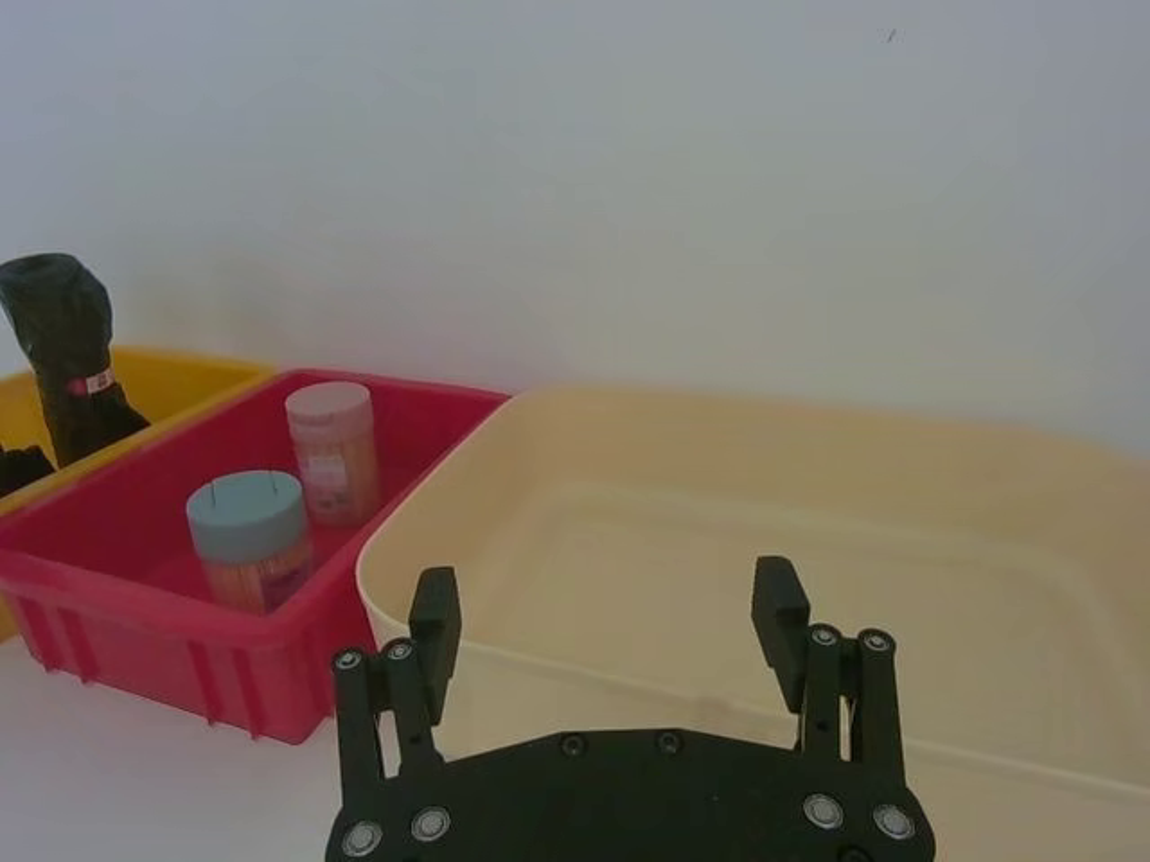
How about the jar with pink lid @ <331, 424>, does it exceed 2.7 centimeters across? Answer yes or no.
yes
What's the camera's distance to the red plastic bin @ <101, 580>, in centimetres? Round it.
29 centimeters
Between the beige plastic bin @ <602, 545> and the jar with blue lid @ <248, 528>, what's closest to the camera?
the jar with blue lid
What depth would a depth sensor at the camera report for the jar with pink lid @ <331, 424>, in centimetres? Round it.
41 centimeters
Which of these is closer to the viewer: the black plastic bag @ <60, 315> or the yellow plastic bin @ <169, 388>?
the black plastic bag
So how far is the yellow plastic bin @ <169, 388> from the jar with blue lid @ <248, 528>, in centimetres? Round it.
29 centimeters
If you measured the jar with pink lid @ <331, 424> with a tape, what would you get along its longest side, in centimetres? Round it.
9 centimeters
